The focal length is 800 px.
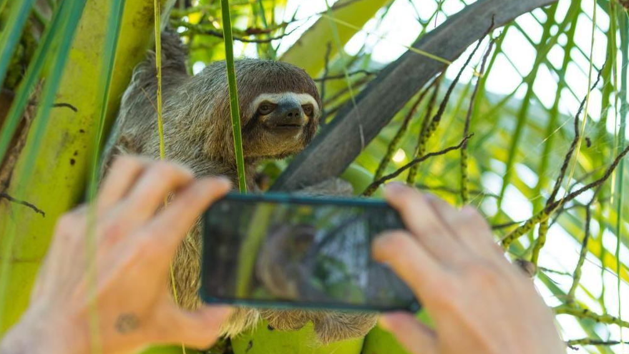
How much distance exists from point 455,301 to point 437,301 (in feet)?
0.07

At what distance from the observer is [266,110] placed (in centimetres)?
316

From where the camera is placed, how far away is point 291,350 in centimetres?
247

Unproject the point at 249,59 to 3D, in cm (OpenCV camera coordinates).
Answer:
(-27, -49, 336)

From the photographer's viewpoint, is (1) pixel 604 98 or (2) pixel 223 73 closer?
(1) pixel 604 98

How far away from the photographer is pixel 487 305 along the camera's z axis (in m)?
0.98

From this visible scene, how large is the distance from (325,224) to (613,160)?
3.55 ft

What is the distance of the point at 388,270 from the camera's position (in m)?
1.14

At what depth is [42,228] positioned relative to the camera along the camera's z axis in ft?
7.76

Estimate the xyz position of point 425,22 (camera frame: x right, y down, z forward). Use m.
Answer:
(0.41, -0.57, 2.93)

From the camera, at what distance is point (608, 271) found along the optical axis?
7.66 ft

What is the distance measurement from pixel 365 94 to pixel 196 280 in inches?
35.4

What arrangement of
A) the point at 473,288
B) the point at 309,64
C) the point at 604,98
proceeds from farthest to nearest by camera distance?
the point at 309,64 → the point at 604,98 → the point at 473,288

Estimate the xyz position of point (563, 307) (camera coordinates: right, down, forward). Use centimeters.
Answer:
(74, 39, 238)

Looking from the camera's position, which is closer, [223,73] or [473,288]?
[473,288]

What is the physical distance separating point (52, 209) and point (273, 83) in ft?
3.41

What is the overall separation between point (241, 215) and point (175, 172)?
0.40 ft

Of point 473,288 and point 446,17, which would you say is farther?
point 446,17

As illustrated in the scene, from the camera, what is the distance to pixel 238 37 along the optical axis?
9.19ft

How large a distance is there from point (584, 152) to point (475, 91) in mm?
956

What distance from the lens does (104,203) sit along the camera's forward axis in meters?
1.02

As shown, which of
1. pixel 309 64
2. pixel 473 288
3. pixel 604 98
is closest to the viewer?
pixel 473 288

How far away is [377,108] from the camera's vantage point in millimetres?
2742
